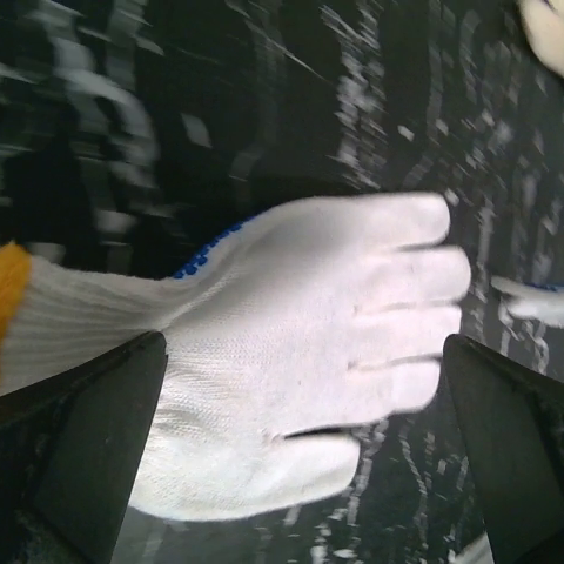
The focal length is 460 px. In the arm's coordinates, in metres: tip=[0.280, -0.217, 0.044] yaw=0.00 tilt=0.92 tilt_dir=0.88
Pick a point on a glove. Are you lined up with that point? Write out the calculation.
Glove: at (309, 322)
Where the gripper would land if lowered vertically: (259, 325)
Offset right in the image ≈ 0.025 m
Offset up in the image ≈ -0.004 m
Image right, in the arm's axes = (cos(yaw), sin(yaw)) = (cos(0.00), sin(0.00)) = (1.000, 0.000)
Image up, in the arm's axes = (-sin(yaw), cos(yaw)) = (0.000, 1.000)
Move = offset right * image right + offset up * image up = 0.025 * (1.000, 0.000) + (-0.004) * (0.000, 1.000) = (0.025, -0.004) m
New position = tip + move = (0.280, -0.217) + (0.025, -0.004) = (0.305, -0.221) m
Distance to move = sqrt(0.025^2 + (-0.004)^2) = 0.025 m
Lined up (within 0.02 m)? 0.025 >= 0.02, so no
